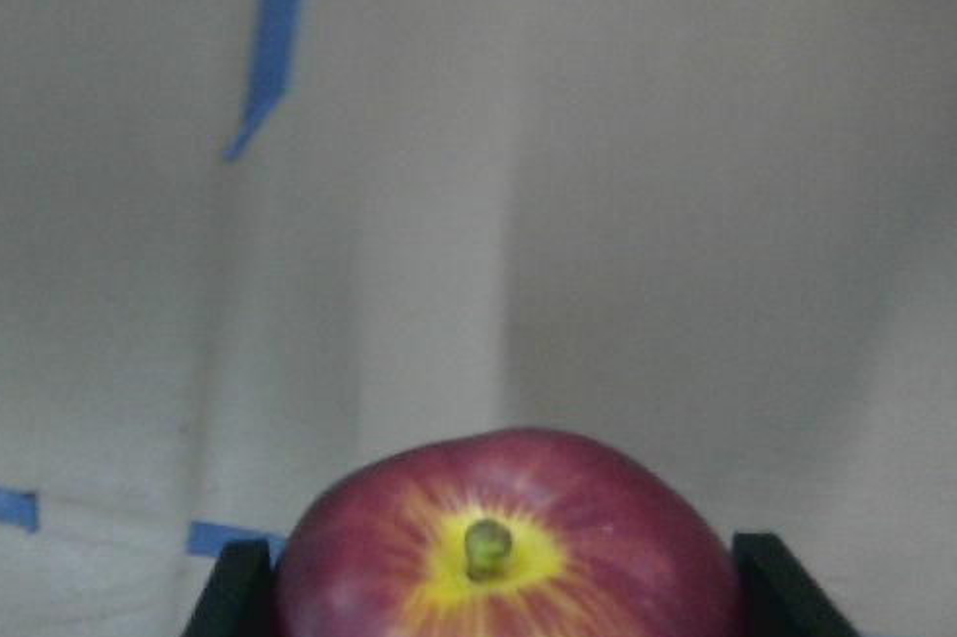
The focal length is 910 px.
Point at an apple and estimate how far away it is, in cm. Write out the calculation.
Pixel: (506, 571)
Opposite edges: (278, 570), (733, 570)
Size in the image = 733 - 278 = 455 px
Actual size ≈ 6.9 cm
Distance from the camera = focal length × actual size / size in the image = 910 × 6.9 / 455 = 13.8 cm
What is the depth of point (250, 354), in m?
0.229
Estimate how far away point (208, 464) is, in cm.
23.5
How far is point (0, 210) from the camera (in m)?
0.227
